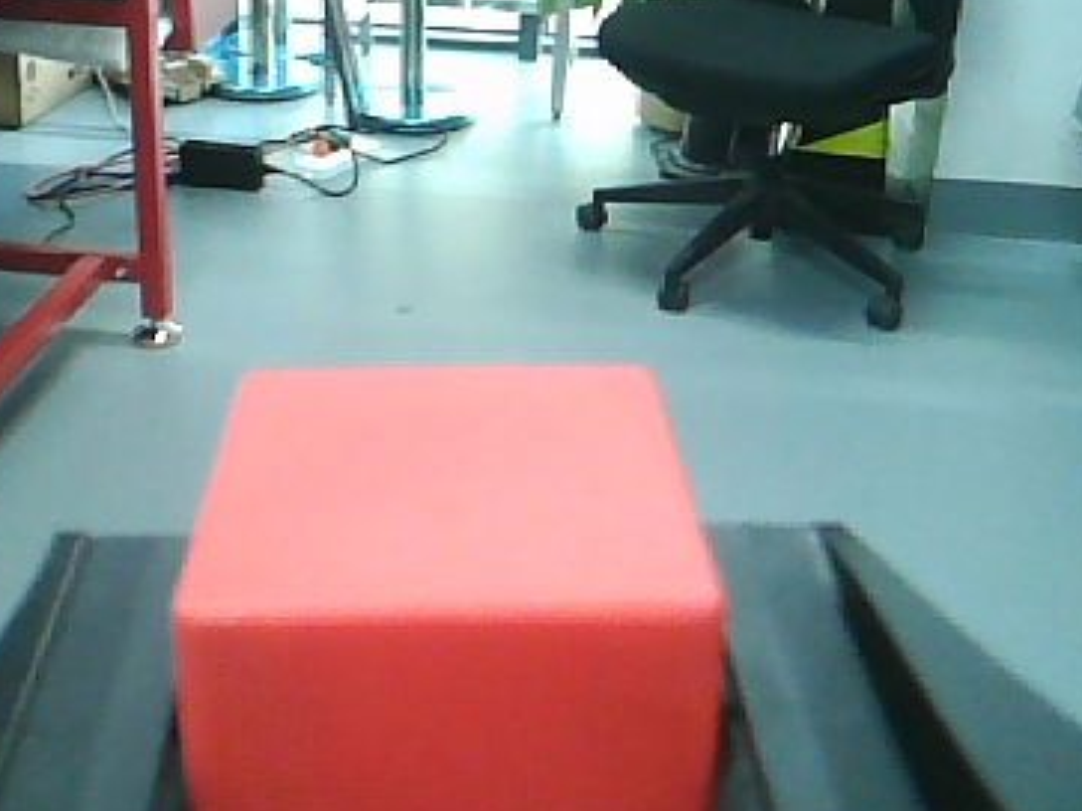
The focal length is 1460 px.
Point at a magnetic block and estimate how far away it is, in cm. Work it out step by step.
Location: (448, 603)
Endpoints: (180, 678), (719, 678)
Size in pixels = 719 - 180 = 539 px
Physical size ~ 3.3 cm
Depth = focal length * physical size / size in pixels = 1460 * 3.3 / 539 = 8.9 cm
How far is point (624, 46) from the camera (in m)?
2.457
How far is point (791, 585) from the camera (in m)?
0.103
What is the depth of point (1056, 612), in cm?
174.5
